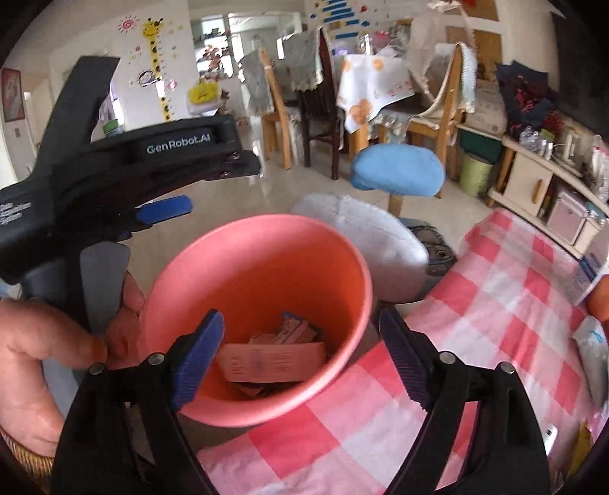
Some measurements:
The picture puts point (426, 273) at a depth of 283 mm.
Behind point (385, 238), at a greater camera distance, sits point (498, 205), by 713 mm.
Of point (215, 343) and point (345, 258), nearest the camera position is point (215, 343).
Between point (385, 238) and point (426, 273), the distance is 77 mm.
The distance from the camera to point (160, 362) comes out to 68 mm.
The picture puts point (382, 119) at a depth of 1123 mm.
